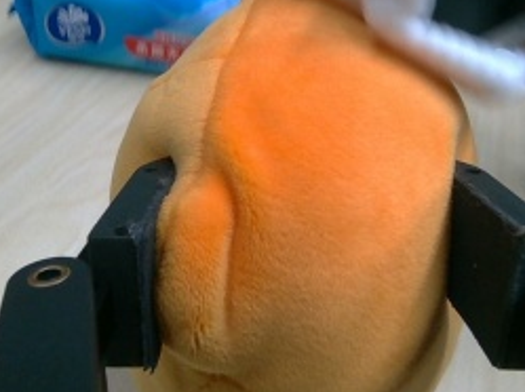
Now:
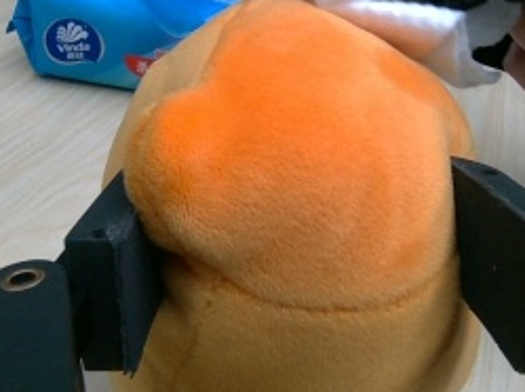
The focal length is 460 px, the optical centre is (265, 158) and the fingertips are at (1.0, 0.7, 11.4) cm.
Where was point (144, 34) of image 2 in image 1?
[142, 16]
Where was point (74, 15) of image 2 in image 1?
out of view
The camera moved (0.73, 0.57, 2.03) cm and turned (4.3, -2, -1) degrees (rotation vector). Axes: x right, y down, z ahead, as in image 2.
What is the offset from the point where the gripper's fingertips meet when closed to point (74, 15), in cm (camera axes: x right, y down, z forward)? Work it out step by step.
Match in image 1: out of view, so can't triangulate
Depth ≈ 26.2 cm
Right of the camera = (x - centre x) * depth / focal length = (74 - 265) * 26.2 / 460 = -10.9 cm
Down from the camera = (y - centre y) * depth / focal length = (15 - 158) * 26.2 / 460 = -8.1 cm
Offset = (right, down, depth) - fingertips = (-10.9, -8.1, 26.2) - (1.0, 0.7, 11.4) = (-11.9, -8.8, 14.8) cm
Between the fingers? no
